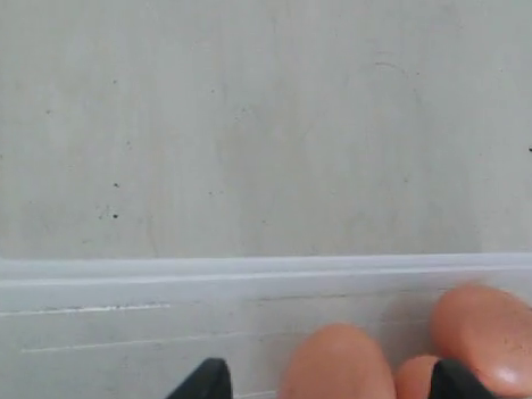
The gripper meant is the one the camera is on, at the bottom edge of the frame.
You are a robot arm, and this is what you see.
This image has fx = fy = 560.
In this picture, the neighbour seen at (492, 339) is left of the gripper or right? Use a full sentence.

With respect to the fingers, the neighbour seen at (492, 339) is located on the right.

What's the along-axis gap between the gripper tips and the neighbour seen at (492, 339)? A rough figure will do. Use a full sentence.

The approach depth from the fingertips to the neighbour seen at (492, 339) is about 0.09 metres.

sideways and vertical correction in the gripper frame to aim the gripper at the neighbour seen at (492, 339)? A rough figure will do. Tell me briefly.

Go 0.06 metres to the right and 0.04 metres down.

